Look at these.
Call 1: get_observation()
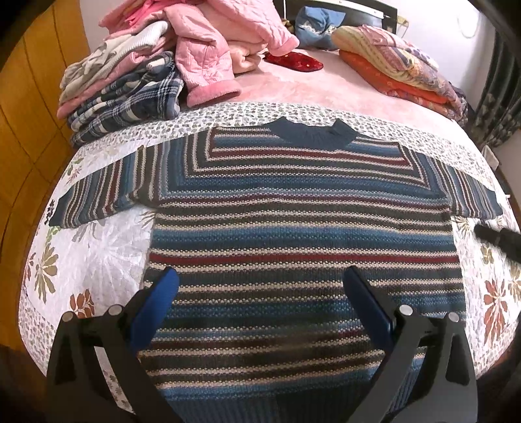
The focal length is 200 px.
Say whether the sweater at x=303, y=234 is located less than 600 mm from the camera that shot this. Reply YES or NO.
YES
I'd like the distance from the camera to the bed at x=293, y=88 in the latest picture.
approximately 539 mm
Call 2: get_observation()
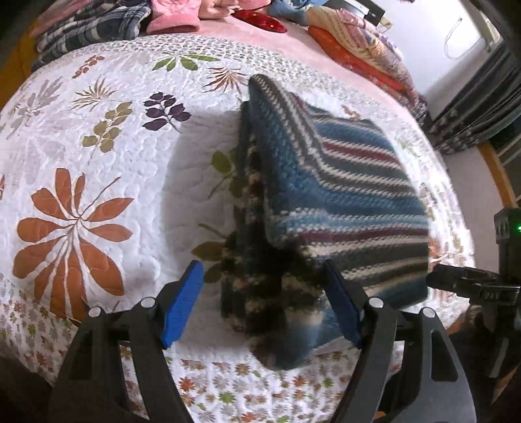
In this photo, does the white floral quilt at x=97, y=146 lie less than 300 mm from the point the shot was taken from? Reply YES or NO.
YES
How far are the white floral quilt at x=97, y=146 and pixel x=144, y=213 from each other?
approximately 115 mm
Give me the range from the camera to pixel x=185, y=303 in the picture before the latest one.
approximately 213 mm
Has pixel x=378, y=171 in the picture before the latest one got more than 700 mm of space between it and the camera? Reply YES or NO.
NO
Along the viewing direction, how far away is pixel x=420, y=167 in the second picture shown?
approximately 441 mm
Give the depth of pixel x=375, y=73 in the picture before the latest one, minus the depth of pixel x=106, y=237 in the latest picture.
427 mm
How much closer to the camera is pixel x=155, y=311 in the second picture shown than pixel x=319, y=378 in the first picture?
97 mm
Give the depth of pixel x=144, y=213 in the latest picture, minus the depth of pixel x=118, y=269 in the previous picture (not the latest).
-77 mm
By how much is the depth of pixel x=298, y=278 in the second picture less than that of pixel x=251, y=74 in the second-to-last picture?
507 mm
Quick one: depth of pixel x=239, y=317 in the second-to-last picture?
approximately 207 mm
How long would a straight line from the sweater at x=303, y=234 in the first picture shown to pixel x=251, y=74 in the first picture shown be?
approximately 657 mm
